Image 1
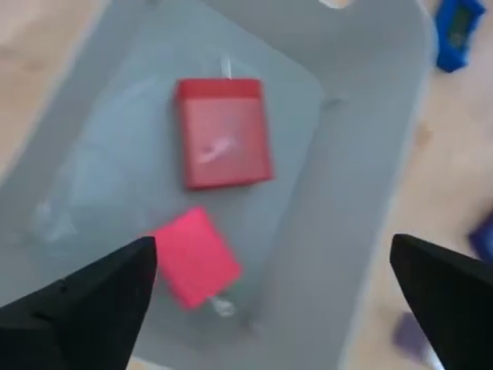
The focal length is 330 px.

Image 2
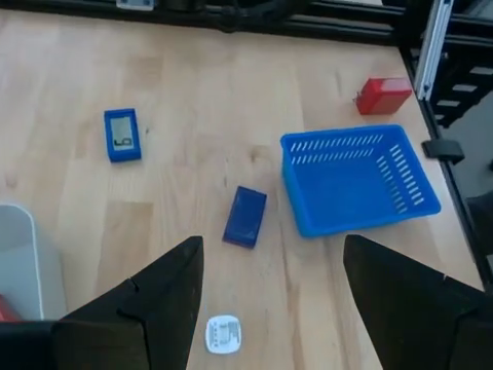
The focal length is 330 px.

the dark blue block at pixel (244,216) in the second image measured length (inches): 2.5
